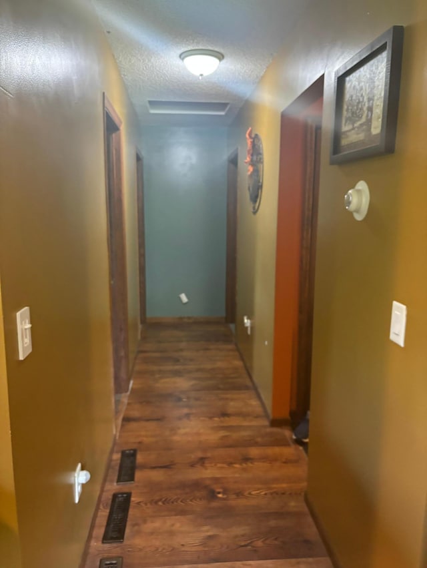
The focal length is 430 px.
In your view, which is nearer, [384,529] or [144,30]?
[384,529]

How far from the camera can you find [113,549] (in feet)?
6.15

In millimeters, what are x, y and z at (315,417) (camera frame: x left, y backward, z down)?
(-476, -2012, 620)

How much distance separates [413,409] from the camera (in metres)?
1.18

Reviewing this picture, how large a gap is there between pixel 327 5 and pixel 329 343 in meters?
1.38

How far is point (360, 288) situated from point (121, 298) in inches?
82.5

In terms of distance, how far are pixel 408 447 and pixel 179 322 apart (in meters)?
4.26

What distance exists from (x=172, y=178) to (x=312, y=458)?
12.6 feet

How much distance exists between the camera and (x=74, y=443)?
1630 millimetres

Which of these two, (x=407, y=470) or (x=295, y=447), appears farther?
(x=295, y=447)

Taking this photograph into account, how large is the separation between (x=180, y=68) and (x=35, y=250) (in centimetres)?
221

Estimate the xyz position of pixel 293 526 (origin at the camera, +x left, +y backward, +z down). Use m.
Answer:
(-0.38, -2.03, 1.14)

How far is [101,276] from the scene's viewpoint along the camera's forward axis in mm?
2217

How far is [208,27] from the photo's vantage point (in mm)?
2223

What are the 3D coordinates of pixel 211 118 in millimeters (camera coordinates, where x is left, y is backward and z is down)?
(17, -4527, -1737)

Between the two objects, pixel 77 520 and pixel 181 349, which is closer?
pixel 77 520

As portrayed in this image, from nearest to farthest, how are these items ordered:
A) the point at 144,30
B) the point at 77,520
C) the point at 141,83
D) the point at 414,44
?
the point at 414,44, the point at 77,520, the point at 144,30, the point at 141,83

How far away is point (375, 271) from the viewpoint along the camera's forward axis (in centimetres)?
138

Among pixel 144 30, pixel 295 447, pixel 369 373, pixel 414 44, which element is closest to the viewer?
pixel 414 44

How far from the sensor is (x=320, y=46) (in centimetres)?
185

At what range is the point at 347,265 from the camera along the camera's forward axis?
1.61 metres

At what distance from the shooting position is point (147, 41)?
7.91 feet

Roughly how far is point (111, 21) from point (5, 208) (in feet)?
5.36
